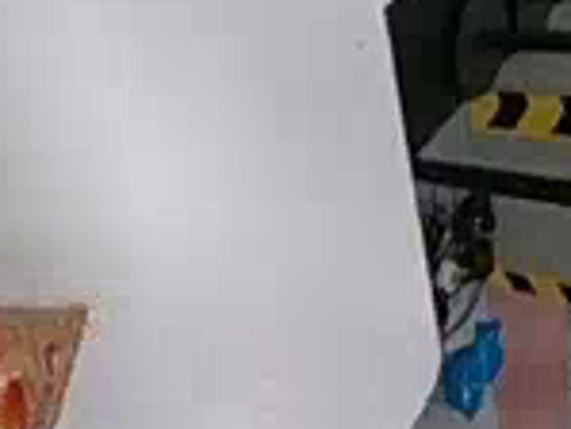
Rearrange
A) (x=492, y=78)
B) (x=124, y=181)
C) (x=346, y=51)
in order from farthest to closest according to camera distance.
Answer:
(x=492, y=78)
(x=346, y=51)
(x=124, y=181)

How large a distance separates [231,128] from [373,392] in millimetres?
298

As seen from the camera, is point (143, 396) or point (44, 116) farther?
point (143, 396)

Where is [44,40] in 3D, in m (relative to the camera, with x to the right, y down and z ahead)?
(-0.104, -0.074, 0.366)

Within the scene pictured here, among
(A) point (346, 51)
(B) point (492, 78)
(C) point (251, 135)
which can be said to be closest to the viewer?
(C) point (251, 135)

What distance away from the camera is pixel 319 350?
59.7 cm

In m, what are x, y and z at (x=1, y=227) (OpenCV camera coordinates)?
(-0.124, 0.006, 0.362)

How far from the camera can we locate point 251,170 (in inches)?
19.51

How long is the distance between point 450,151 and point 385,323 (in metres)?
1.909

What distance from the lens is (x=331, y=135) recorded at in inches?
21.99

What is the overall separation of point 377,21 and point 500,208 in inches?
87.28

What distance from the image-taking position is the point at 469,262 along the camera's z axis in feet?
8.603

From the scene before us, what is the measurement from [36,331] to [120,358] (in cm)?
9.1

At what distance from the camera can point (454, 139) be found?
8.254 ft

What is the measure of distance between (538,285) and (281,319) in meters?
2.373

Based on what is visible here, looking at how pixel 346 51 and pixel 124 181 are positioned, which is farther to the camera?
pixel 346 51

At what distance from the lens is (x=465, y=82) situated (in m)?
2.448

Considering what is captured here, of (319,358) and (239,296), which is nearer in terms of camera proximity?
(239,296)

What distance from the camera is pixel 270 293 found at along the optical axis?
1.751 feet

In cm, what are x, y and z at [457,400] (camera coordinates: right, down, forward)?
(58.4, 63.3, 277.9)

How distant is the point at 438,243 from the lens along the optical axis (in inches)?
98.19

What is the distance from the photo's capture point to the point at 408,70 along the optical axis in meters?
2.213

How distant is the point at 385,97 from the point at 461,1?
1.903m
